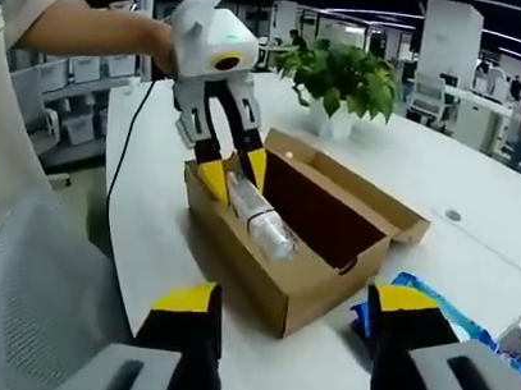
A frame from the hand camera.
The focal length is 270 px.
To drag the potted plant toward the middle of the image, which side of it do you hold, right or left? left
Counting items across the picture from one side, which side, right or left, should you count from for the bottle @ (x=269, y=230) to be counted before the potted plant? left
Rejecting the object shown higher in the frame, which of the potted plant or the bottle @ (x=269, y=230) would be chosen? the bottle
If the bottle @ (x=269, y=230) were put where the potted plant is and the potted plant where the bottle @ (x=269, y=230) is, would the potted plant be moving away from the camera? no
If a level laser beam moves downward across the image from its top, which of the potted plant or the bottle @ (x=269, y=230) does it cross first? the potted plant
